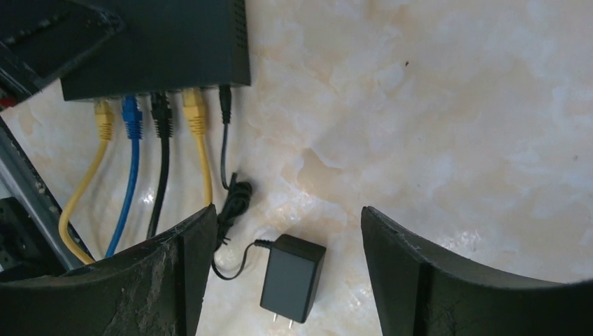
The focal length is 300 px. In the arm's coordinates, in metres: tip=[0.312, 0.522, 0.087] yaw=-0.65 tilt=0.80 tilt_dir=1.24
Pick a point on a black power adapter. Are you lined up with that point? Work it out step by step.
Black power adapter: pixel (292, 278)
Spot straight below the gripper: (319, 189)
Error right in the picture ≈ -0.012 m
Error up in the picture ≈ -0.057 m
Picture right, in the arm's axes = (cos(yaw), sin(yaw)) = (cos(-0.65), sin(-0.65)) = (0.796, -0.605)
Picture up, in the arm's axes = (-sin(yaw), cos(yaw)) = (0.605, 0.796)
Move = error right × picture right + error up × picture up = -0.012 × (0.796, -0.605) + (-0.057) × (0.605, 0.796) = (-0.044, -0.038) m
Goal = tip + move = (0.312, 0.522) + (-0.044, -0.038) = (0.268, 0.484) m
Length of the move = √((-0.044)² + (-0.038)²) = 0.058 m
Lined up (within 0.02 m)? 0.058 ≥ 0.02, so no
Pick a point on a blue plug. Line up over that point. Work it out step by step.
Blue plug: pixel (130, 113)
Spot straight below the gripper: (319, 189)
Error right in the picture ≈ -0.148 m
Error up in the picture ≈ 0.054 m
Picture right, in the arm's axes = (cos(yaw), sin(yaw)) = (cos(-0.65), sin(-0.65)) = (0.796, -0.605)
Picture up, in the arm's axes = (-sin(yaw), cos(yaw)) = (0.605, 0.796)
Move = error right × picture right + error up × picture up = -0.148 × (0.796, -0.605) + 0.054 × (0.605, 0.796) = (-0.085, 0.133) m
Goal = tip + move = (0.312, 0.522) + (-0.085, 0.133) = (0.227, 0.655) m
Length of the move = √((-0.085)² + 0.133²) = 0.158 m
Lined up before moving (within 0.02 m)? 0.158 ≥ 0.02, so no
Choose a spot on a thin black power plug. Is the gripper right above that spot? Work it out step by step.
Thin black power plug: pixel (226, 100)
Spot straight below the gripper: (319, 189)
Error right in the picture ≈ -0.064 m
Error up in the picture ≈ 0.061 m
Picture right, in the arm's axes = (cos(yaw), sin(yaw)) = (cos(-0.65), sin(-0.65)) = (0.796, -0.605)
Picture up, in the arm's axes = (-sin(yaw), cos(yaw)) = (0.605, 0.796)
Move = error right × picture right + error up × picture up = -0.064 × (0.796, -0.605) + 0.061 × (0.605, 0.796) = (-0.014, 0.087) m
Goal = tip + move = (0.312, 0.522) + (-0.014, 0.087) = (0.298, 0.609) m
Length of the move = √((-0.014)² + 0.087²) = 0.088 m
Lined up (within 0.02 m)? 0.088 ≥ 0.02, so no
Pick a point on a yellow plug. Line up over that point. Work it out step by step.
Yellow plug: pixel (104, 115)
Spot straight below the gripper: (319, 189)
Error right in the picture ≈ -0.177 m
Error up in the picture ≈ 0.053 m
Picture right, in the arm's axes = (cos(yaw), sin(yaw)) = (cos(-0.65), sin(-0.65)) = (0.796, -0.605)
Picture up, in the arm's axes = (-sin(yaw), cos(yaw)) = (0.605, 0.796)
Move = error right × picture right + error up × picture up = -0.177 × (0.796, -0.605) + 0.053 × (0.605, 0.796) = (-0.109, 0.149) m
Goal = tip + move = (0.312, 0.522) + (-0.109, 0.149) = (0.203, 0.671) m
Length of the move = √((-0.109)² + 0.149²) = 0.185 m
Lined up before moving (within 0.02 m)? 0.185 ≥ 0.02, so no
